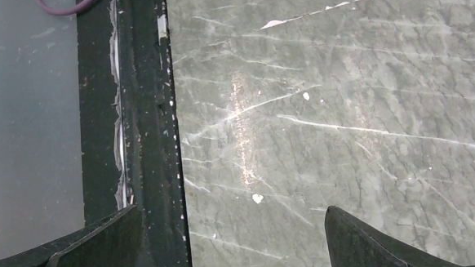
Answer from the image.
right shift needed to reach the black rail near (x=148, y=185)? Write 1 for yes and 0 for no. 0
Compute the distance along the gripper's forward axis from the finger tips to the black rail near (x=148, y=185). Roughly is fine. ~0.12 metres
